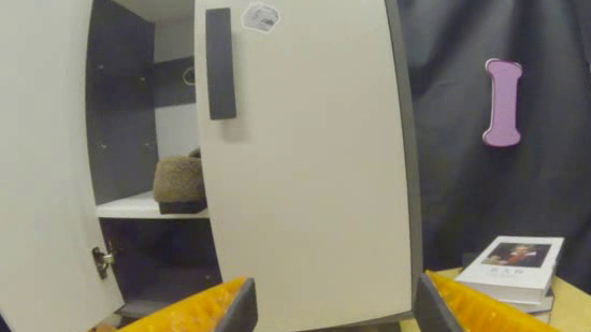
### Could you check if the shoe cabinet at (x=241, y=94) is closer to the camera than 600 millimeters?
yes

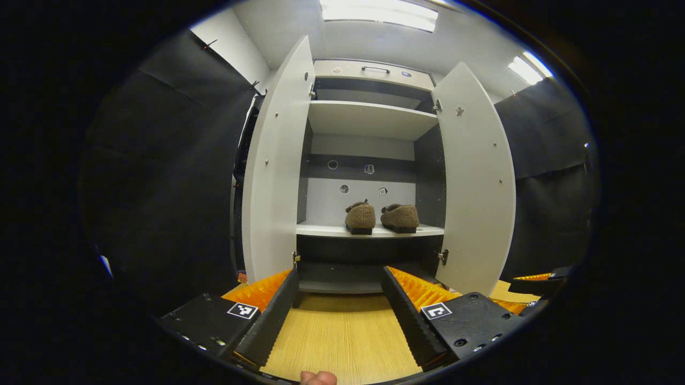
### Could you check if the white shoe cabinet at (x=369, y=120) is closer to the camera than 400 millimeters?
no

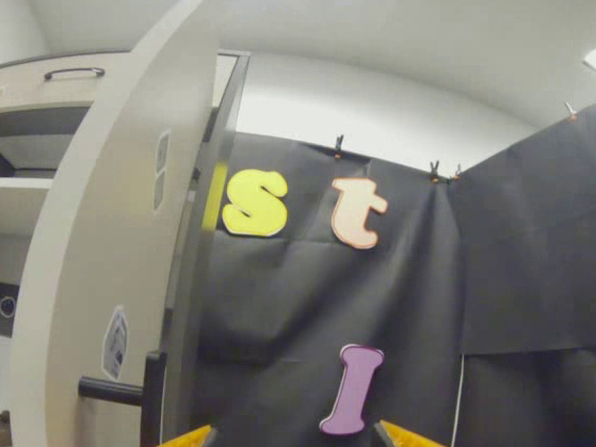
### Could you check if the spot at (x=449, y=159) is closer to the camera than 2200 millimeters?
yes

